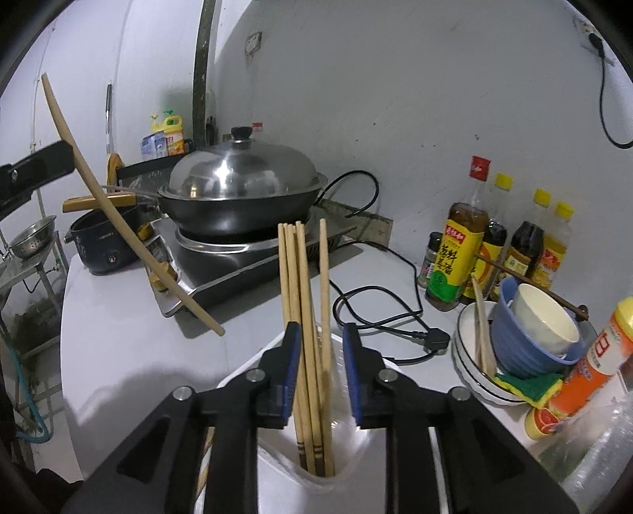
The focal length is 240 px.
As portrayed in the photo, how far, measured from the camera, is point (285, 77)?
0.570 metres

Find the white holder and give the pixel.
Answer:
[317,479]

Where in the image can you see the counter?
(119, 356)

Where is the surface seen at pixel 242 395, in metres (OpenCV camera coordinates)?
(-0.025, 0.042, 0.067)

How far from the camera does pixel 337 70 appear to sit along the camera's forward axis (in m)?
0.459

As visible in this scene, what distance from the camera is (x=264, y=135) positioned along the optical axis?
64.6cm

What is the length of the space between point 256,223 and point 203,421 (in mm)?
319

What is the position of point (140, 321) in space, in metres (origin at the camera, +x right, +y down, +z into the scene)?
(-0.302, 0.094, 0.317)

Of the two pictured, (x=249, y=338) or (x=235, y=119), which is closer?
(x=249, y=338)

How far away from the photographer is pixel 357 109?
48.0 centimetres

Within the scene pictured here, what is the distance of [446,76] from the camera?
31.6cm

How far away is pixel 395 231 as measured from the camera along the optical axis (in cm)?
54.3

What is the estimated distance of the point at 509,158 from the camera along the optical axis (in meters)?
0.306

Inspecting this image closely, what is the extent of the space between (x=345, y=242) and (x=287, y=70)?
1.828 ft

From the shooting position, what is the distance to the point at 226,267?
0.326 m

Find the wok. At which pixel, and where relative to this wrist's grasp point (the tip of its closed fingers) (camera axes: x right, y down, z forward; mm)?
(241, 216), offset (-115, -106, 201)

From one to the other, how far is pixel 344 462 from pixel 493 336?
0.775 feet

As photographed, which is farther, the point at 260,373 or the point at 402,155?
the point at 402,155

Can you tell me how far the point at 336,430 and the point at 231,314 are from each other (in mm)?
236
